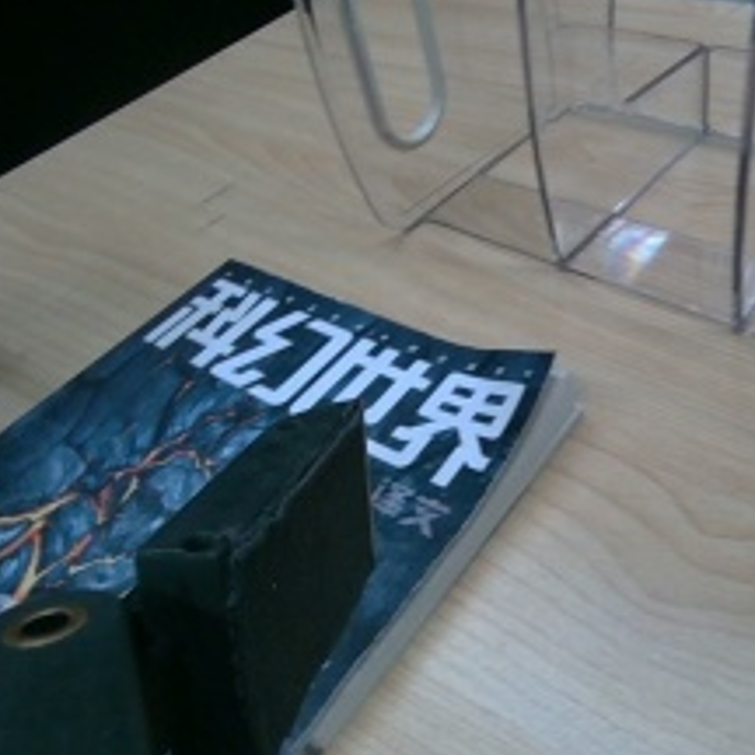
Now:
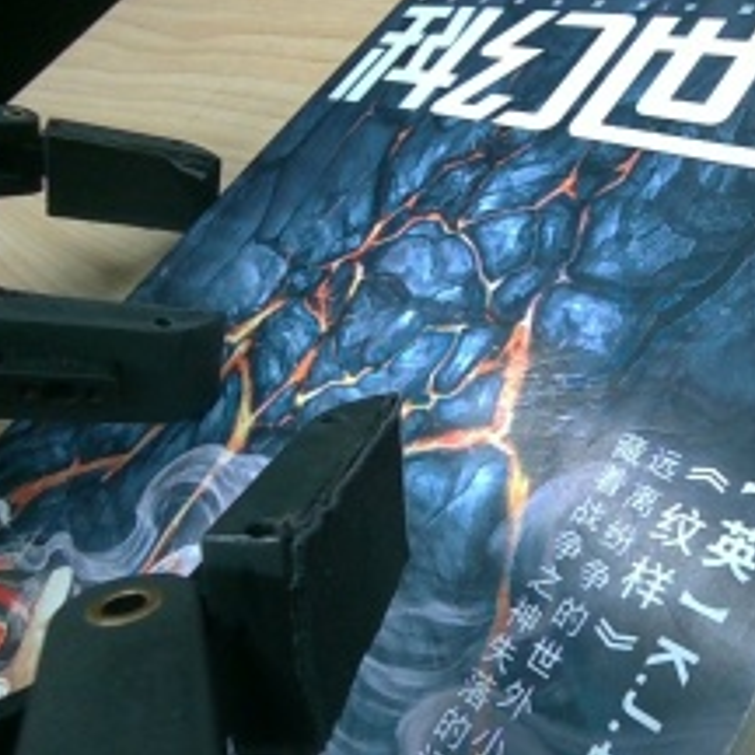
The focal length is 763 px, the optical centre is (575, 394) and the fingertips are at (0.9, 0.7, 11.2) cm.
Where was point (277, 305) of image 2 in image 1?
[71, 497]
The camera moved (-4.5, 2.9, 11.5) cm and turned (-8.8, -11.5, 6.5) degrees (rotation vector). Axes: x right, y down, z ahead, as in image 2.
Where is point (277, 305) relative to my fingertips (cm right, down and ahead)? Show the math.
Match in image 1: (71, 497)
Lens distortion: small
Without the rotation = (71, 497) rotated by (8.8, 11.5, -6.5) degrees = (279, 417)
Shift in y = 417 - 305 = 112 px
Pixels from centre = 417 - 394 = 23 px
Depth = (focal length × move down - pixels from centre × move ahead) / shift = (763 × 2.9 - 23 × 11.5) / 112 = (2212.7 - 264.5) / 112 = 1948.2 / 112 = 17.4 cm
Right of the camera = (x - centre x) × depth / focal length = (277 - 575) × 17.4 / 763 = -6.8 cm
Down from the camera = (y - centre y) × depth / focal length = (305 - 394) × 17.4 / 763 = -2.0 cm
From the fingertips = (right, down, depth) - fingertips = (-6.8, -2.0, 17.4) - (0.9, 0.7, 11.2) = (-7.7, -2.7, 6.2) cm
Between the fingers? no
